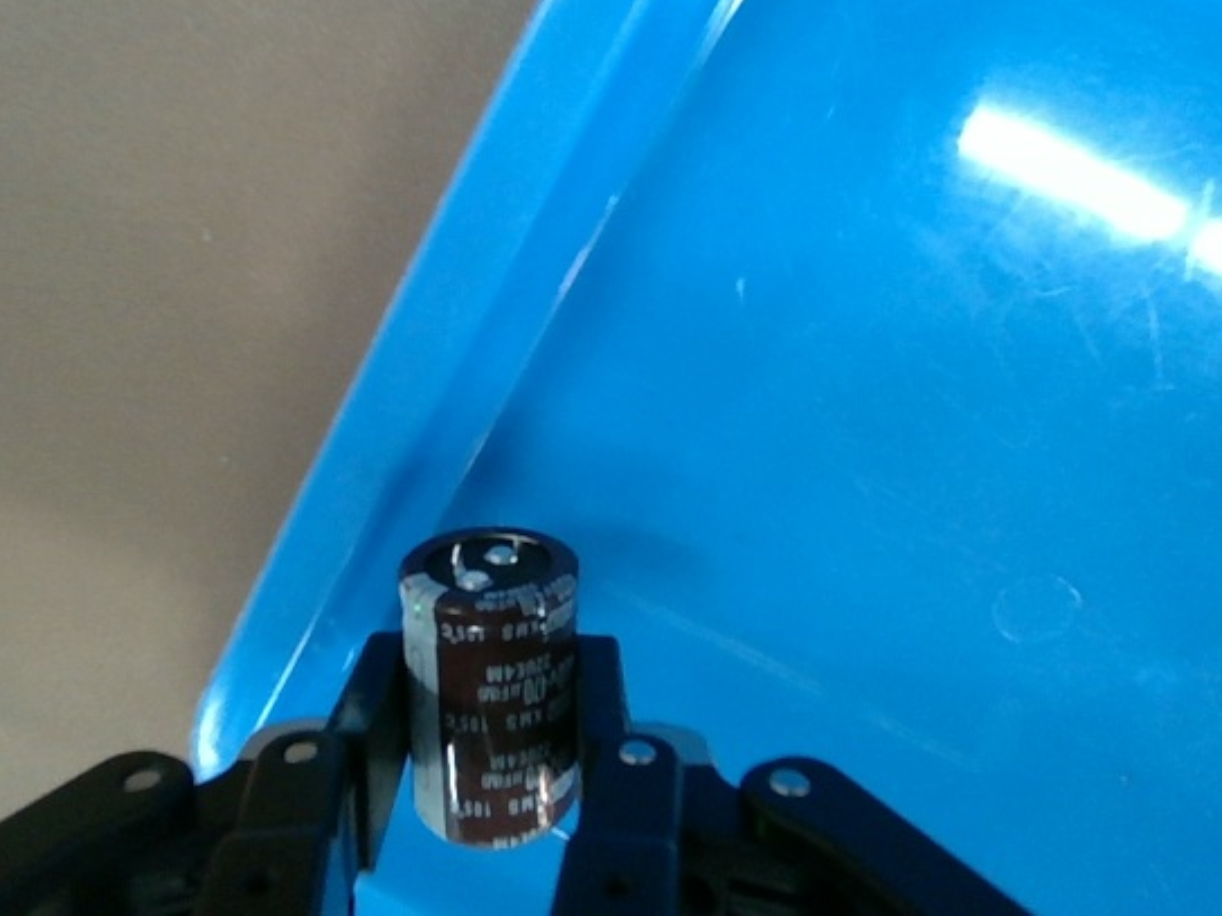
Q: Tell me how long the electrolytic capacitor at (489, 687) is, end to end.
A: Approximately 5.2 cm.
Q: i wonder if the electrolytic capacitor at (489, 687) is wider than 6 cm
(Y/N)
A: N.
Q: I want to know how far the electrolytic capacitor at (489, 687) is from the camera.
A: Approximately 13.8 cm.
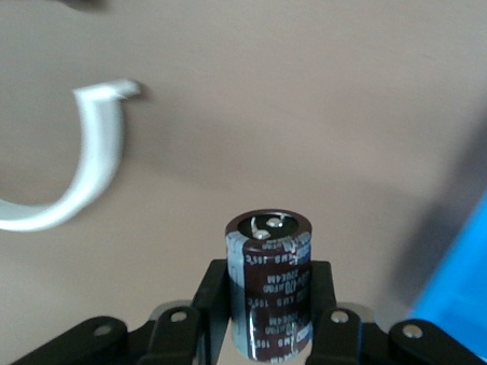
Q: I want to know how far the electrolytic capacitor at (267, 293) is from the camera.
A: Approximately 13.6 cm.
